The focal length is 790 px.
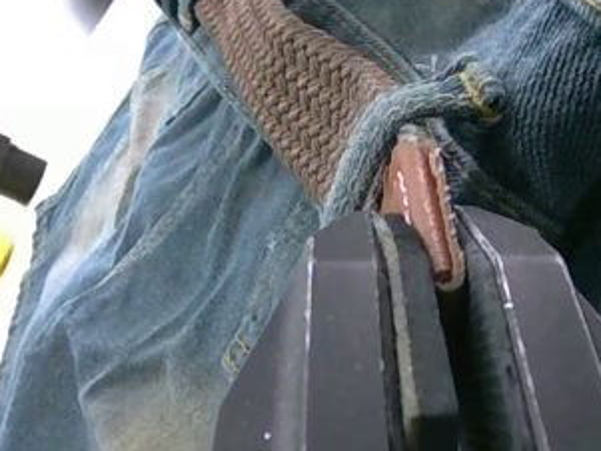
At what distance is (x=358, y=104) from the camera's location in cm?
13.1

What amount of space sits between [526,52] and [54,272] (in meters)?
0.446

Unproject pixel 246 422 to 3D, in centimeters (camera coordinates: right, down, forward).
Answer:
(-0.4, 1.6, 6.5)

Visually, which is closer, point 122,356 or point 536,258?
point 536,258

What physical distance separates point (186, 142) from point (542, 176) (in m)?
0.265

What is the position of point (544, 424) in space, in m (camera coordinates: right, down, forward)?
(0.019, 0.016, 0.060)

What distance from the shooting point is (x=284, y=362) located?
0.067 metres

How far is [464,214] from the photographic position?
0.277 ft

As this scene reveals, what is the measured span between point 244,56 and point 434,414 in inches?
4.31

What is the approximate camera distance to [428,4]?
0.502ft

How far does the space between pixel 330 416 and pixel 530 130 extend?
6.4 centimetres

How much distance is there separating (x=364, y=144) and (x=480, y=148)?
0.017m

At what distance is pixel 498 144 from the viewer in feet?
0.365

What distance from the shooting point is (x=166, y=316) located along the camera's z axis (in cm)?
28.7

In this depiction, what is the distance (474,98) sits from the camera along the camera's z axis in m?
0.112

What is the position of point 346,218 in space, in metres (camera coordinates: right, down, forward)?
(0.005, -0.001, 0.085)

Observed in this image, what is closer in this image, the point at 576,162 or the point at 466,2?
the point at 576,162

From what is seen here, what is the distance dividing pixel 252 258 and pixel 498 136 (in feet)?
0.463

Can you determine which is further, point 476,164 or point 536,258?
point 476,164

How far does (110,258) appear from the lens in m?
0.373

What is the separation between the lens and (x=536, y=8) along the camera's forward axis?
120 millimetres

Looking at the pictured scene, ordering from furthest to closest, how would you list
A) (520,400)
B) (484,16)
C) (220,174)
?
(220,174) → (484,16) → (520,400)

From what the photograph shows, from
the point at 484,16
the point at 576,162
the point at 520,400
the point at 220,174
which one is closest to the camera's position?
the point at 520,400
